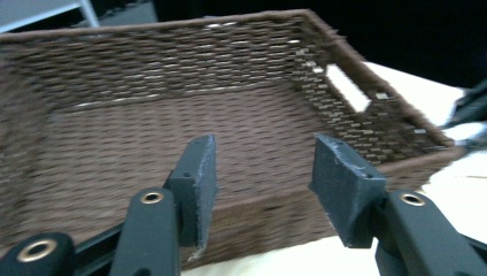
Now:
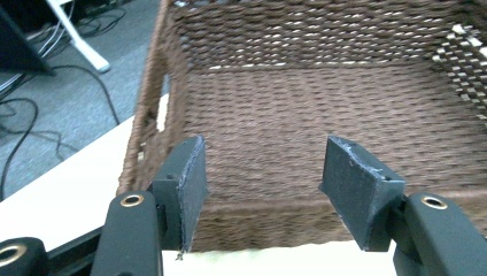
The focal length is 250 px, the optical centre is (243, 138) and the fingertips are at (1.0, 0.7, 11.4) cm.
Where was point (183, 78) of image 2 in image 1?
[31, 120]
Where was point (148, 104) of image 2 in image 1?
out of view
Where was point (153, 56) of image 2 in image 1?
out of view
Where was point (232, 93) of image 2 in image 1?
[98, 129]
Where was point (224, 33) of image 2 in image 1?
[78, 70]
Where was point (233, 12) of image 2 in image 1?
[78, 49]
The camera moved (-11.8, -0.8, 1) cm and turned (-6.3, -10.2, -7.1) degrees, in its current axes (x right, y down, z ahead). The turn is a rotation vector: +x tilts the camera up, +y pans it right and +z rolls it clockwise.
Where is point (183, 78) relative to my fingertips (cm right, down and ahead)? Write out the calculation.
Match in image 1: (31, 120)
Lens distortion: small
Corrected for the turn = (31, 120) rotated by (6.3, 10.2, 7.1) degrees = (100, 75)
Parallax in x = 100 - 183 = -83 px
Pixels from centre = 100 - 243 = -143 px
Depth = (focal length × move right - pixels from centre × move ahead) / parallax = (250 × (-11.8) - (-143) × 1) / (-83) = (-2950 - (-143)) / (-83) = -2807 / (-83) = 33.8 cm
Right of the camera = (x - centre x) × depth / focal length = (183 - 243) × 33.8 / 250 = -8.1 cm
Down from the camera = (y - centre y) × depth / focal length = (78 - 138) × 33.8 / 250 = -8.1 cm
Offset = (right, down, depth) - fingertips = (-8.1, -8.1, 33.8) - (1.0, 0.7, 11.4) = (-9.1, -8.8, 22.4) cm
Between the fingers? no
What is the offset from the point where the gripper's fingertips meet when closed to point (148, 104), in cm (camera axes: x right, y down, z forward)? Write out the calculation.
Match in image 1: out of view, so can't triangulate
Estimated depth ≈ 20.9 cm
Right of the camera = (x - centre x) × depth / focal length = (148 - 243) × 20.9 / 250 = -7.9 cm
Down from the camera = (y - centre y) × depth / focal length = (104 - 138) × 20.9 / 250 = -2.8 cm
Offset = (right, down, depth) - fingertips = (-7.9, -2.8, 20.9) - (1.0, 0.7, 11.4) = (-8.9, -3.5, 9.5) cm
Between the fingers? no
